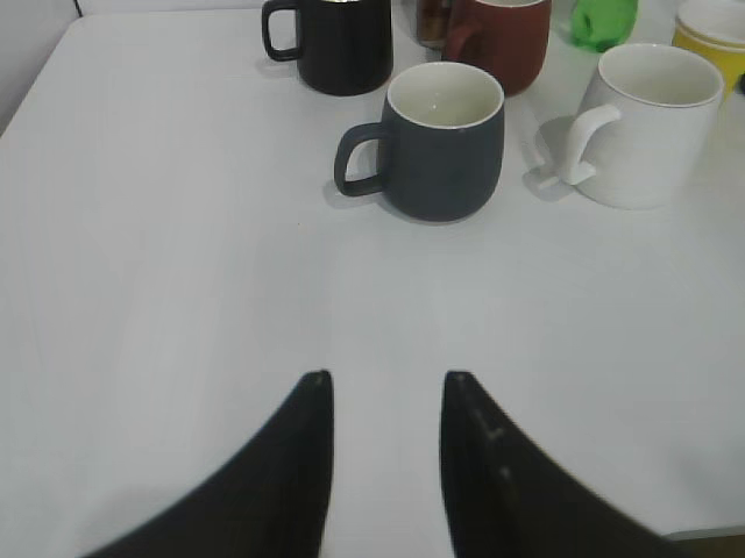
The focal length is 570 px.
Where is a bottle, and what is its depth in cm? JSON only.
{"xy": [601, 22], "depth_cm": 55.5}
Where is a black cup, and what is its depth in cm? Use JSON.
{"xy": [440, 130], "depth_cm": 35.0}
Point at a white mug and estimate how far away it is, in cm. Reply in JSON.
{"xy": [640, 128], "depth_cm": 37.2}
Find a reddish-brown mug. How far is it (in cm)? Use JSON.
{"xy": [495, 35], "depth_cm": 47.2}
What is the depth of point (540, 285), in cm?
36.6
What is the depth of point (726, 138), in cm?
47.1
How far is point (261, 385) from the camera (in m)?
0.320
